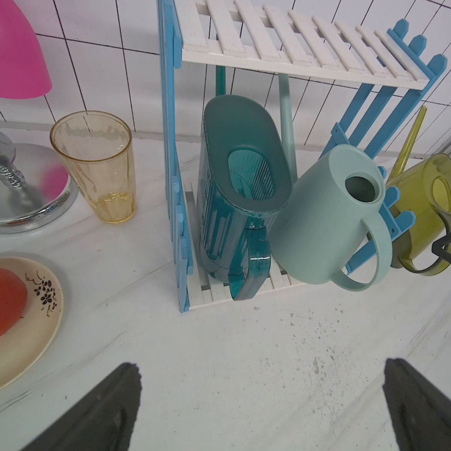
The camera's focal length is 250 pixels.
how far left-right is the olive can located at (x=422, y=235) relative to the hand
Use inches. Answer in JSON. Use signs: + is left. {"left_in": -10.4}
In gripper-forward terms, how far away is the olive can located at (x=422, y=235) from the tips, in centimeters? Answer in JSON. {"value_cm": 27.8}
